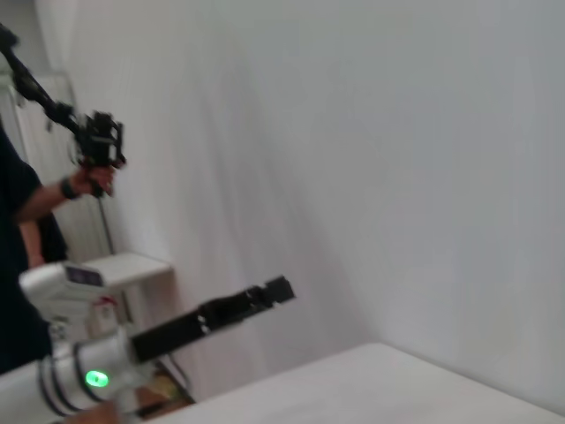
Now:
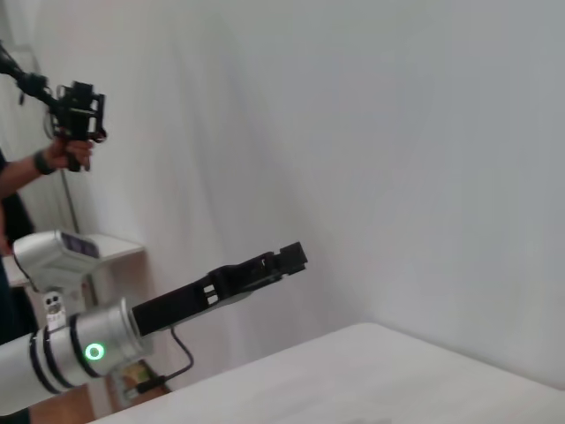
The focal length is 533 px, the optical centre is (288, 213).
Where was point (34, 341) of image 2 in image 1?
[42, 367]
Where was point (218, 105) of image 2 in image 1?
[232, 130]
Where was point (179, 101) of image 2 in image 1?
[198, 125]
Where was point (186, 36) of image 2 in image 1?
[202, 65]
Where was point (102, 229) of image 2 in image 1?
[135, 247]
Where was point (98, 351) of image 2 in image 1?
[98, 378]
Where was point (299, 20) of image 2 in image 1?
[301, 50]
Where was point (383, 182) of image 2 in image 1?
[383, 204]
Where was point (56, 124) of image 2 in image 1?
[79, 151]
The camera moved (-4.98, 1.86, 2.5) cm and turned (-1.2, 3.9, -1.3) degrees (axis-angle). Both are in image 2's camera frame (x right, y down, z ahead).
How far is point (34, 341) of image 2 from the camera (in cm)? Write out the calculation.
Same point in image 1: (42, 367)
Lens distortion: small
Without the rotation = (42, 367) rotated by (1.2, -3.9, 1.3) degrees = (-5, 354)
Shift in x = -5 - 34 = -39 px
Pixels from centre = -5 - 288 = -293 px
Depth = (focal length * move right - pixels from centre * move ahead) / shift = (533 * (-4.98) - (-293) * 2.5) / (-39) = (-2654.34 - (-732.5)) / (-39) = -1921.84 / (-39) = 49.3 cm
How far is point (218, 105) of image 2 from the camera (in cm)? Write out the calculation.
Same point in image 1: (232, 130)
Lens distortion: small
Without the rotation = (232, 130) rotated by (1.2, -3.9, 1.3) degrees = (197, 116)
Shift in x = 197 - 218 = -21 px
Pixels from centre = 197 - 288 = -91 px
Depth = (focal length * move right - pixels from centre * move ahead) / shift = (533 * (-4.98) - (-91) * 2.5) / (-21) = (-2654.34 - (-227.5)) / (-21) = -2426.84 / (-21) = 115.6 cm
